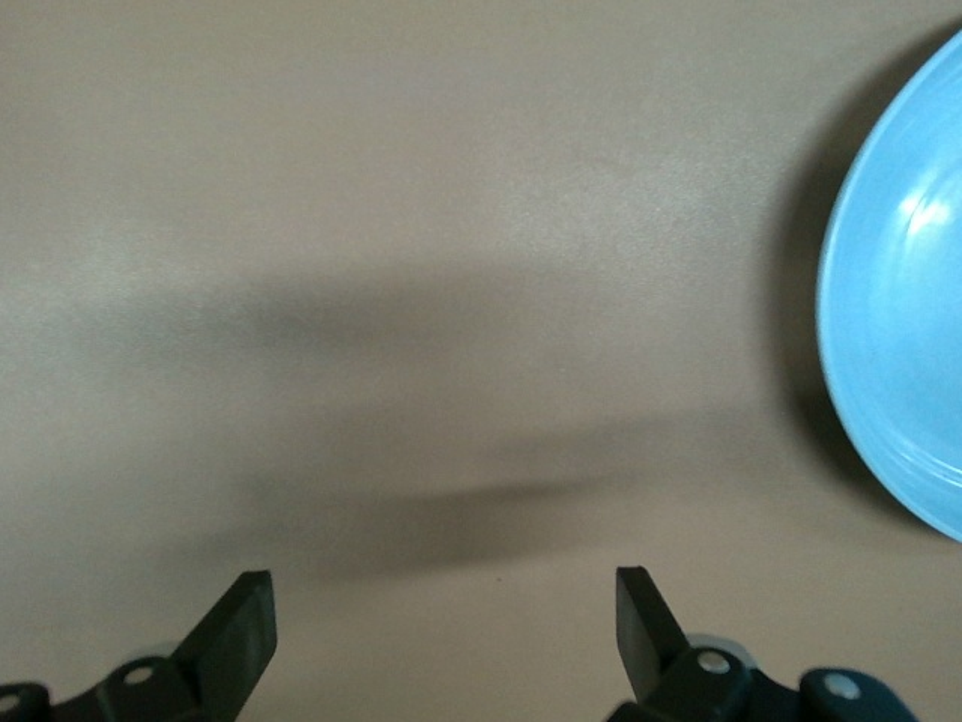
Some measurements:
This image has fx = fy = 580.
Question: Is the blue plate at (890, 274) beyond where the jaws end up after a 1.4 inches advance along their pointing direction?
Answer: Yes

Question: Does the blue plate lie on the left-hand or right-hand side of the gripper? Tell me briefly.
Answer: From what I can see, right.

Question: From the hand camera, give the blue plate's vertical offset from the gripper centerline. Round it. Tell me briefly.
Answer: Go 3 inches up.

